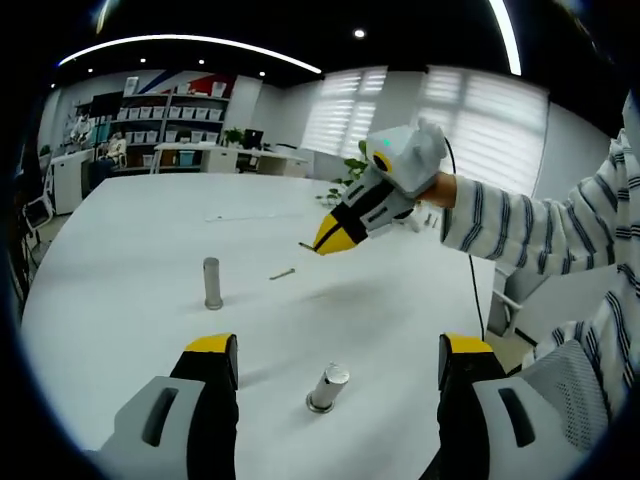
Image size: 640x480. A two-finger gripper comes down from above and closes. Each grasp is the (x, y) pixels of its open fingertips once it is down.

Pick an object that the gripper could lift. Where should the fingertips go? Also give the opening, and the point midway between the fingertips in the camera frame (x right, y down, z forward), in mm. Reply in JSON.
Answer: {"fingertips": [[196, 280], [228, 284]], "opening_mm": 43, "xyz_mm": [-146, 45, 222]}

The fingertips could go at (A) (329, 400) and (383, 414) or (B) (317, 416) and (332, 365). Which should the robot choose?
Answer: B

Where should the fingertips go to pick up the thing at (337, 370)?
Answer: [[300, 379], [354, 398]]

